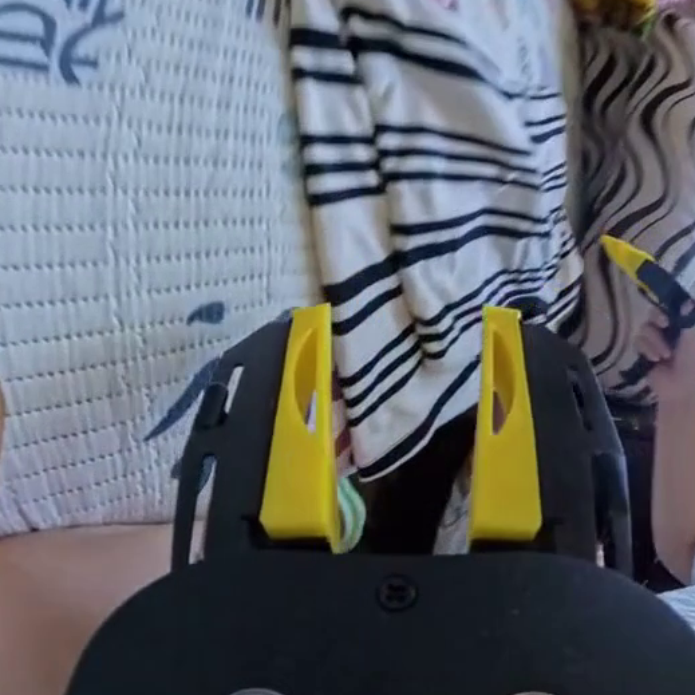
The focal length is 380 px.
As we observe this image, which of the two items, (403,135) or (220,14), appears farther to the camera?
(403,135)

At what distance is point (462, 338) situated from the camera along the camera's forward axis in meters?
0.33

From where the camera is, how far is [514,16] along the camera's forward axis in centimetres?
33.5

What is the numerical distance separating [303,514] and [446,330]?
0.820 ft

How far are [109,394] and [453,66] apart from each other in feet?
0.90

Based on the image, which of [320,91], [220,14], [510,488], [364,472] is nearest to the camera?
[510,488]

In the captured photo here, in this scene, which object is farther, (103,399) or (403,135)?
(403,135)

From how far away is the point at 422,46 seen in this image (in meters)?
0.19

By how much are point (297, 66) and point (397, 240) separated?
0.410 ft

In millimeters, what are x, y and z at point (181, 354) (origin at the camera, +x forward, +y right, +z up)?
(161, -74, -4)

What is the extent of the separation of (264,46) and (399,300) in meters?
0.18

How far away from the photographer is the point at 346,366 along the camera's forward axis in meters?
0.23

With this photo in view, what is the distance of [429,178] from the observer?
239mm

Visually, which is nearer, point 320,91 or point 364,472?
point 320,91

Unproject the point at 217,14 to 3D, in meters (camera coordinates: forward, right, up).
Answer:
(0.126, -0.068, 0.148)

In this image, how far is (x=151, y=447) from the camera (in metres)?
0.16

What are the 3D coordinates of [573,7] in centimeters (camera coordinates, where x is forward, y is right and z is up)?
(62.3, 59.1, 92.7)

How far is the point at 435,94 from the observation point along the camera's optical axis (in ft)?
0.70

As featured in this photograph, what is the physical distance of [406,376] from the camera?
0.941ft

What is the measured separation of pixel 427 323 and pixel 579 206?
0.74 metres

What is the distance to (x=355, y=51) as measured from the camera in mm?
174

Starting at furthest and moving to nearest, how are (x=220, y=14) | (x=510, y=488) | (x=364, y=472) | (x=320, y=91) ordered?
(x=364, y=472), (x=320, y=91), (x=220, y=14), (x=510, y=488)

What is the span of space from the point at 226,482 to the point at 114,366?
97 millimetres
